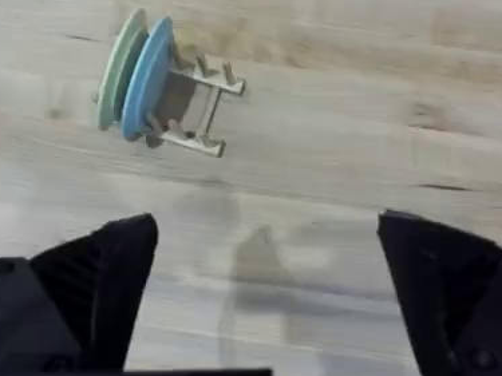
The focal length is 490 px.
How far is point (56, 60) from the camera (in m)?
0.51
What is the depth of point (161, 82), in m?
0.46
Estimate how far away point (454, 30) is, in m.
0.52
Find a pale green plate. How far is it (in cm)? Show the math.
Position in the image: (134, 30)
Opposite edges: (101, 129), (140, 9)
Size in the image = √((140 - 101)² + (129 - 9)²) = 126 px
True size ≈ 10.6 cm
Distance from the camera = focal length × true size / size in the image = 490 × 10.6 / 126 = 41.2 cm
